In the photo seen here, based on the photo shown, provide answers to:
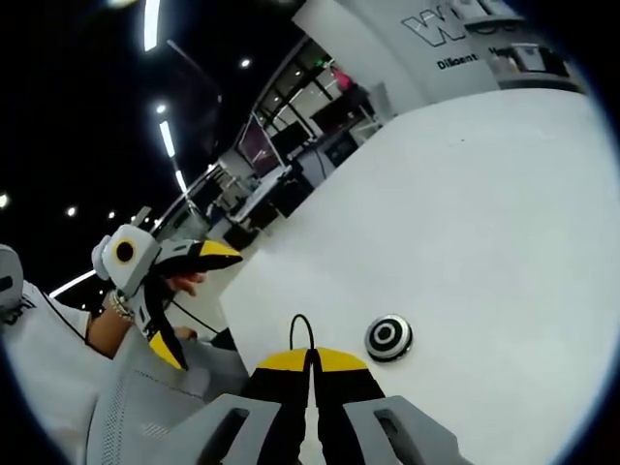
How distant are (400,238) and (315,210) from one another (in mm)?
307

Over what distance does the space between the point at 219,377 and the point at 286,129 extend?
2.874m

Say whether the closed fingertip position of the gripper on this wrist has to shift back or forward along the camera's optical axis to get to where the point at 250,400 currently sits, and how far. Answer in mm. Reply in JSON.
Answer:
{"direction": "back", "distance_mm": 75}

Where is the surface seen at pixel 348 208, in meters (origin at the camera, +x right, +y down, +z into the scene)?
(0.075, -0.080, 0.421)

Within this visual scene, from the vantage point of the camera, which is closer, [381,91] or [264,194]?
[264,194]

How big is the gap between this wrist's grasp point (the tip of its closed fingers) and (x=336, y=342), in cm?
9.1

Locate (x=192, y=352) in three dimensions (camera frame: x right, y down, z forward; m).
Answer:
(-0.187, 0.164, 0.248)

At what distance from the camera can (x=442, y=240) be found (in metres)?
0.206

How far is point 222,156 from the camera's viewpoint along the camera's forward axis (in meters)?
4.658

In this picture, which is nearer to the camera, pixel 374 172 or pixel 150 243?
pixel 150 243

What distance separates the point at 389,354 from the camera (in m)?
0.141

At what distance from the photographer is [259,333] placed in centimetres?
29.8

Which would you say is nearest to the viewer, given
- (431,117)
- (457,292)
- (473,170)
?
(457,292)

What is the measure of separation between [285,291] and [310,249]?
9.8 centimetres

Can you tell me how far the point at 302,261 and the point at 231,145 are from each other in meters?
5.620

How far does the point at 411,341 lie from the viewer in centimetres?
14.6

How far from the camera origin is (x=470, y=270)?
0.511 ft

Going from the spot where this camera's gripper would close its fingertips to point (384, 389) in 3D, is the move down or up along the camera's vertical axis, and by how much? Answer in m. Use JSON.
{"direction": "down", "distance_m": 0.058}

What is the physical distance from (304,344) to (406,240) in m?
0.183

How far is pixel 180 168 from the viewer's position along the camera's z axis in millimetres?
3808

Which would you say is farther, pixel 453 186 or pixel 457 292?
pixel 453 186

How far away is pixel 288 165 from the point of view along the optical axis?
26.04 inches

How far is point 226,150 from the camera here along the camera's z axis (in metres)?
4.744

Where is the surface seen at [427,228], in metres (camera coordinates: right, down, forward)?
(0.149, -0.024, 0.235)

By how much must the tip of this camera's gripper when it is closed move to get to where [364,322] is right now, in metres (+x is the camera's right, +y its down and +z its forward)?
(0.051, 0.018, 0.076)

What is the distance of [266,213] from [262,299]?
336.2 cm

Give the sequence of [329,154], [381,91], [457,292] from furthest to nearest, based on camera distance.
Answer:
[329,154] → [381,91] → [457,292]
